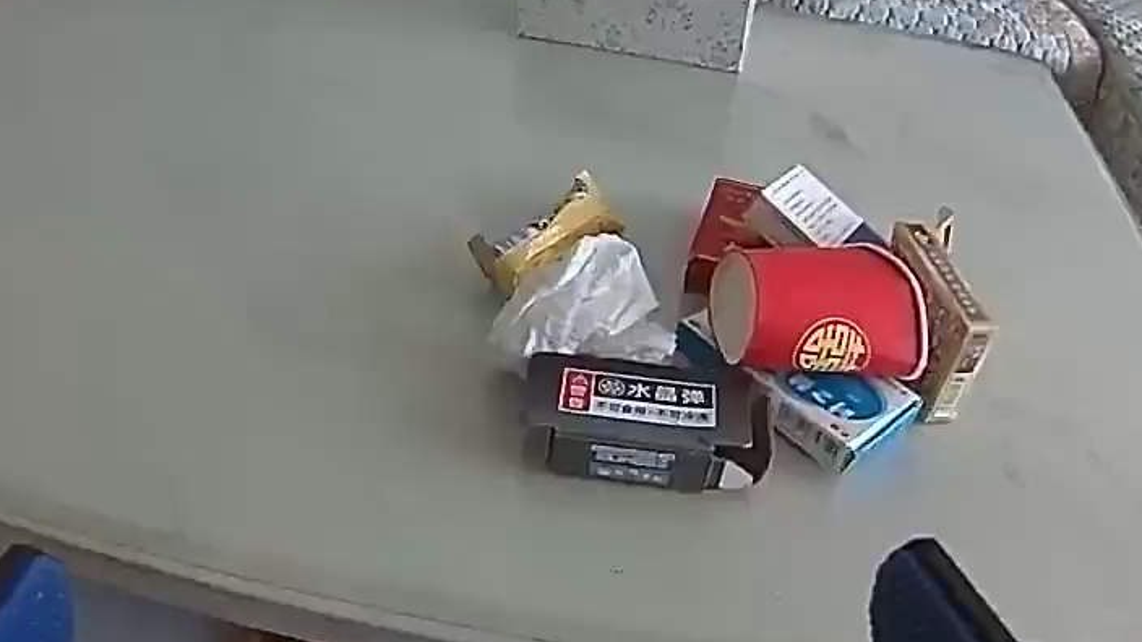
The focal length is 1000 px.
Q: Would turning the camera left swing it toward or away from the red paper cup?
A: away from
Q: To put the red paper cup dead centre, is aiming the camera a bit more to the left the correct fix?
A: no
